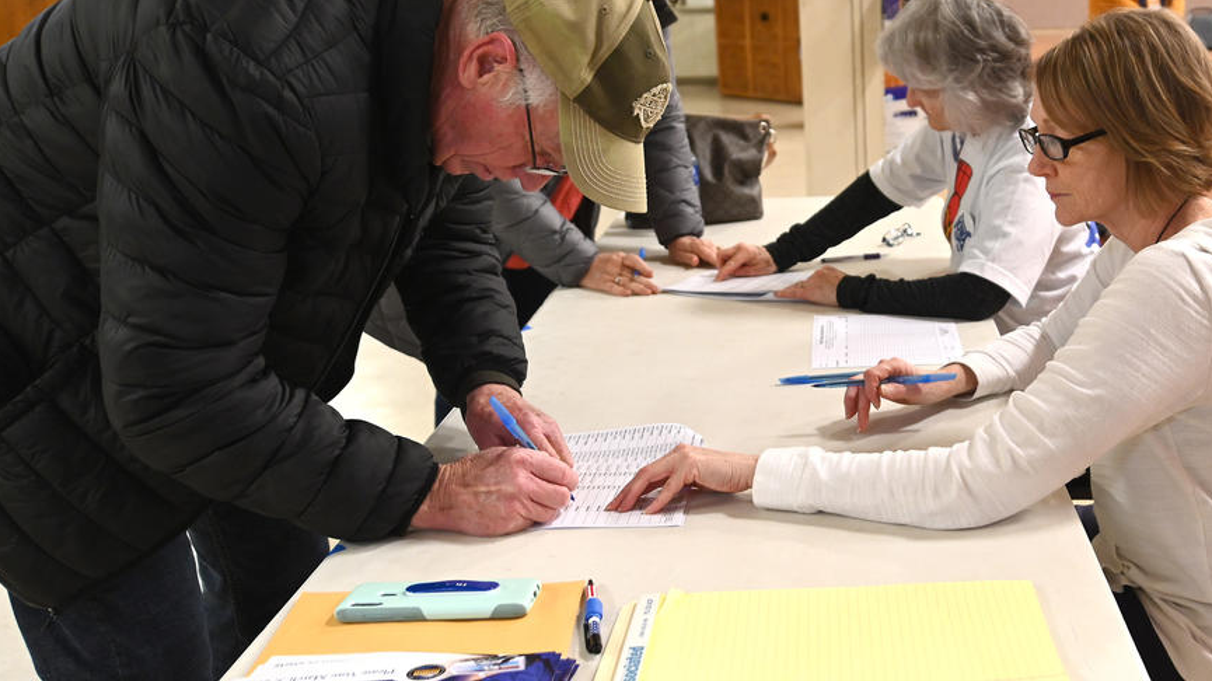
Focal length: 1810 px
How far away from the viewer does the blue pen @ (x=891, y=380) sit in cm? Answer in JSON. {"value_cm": 168}
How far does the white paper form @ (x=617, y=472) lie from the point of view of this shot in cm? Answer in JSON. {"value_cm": 155}
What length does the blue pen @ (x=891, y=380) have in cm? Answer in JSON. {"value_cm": 13}
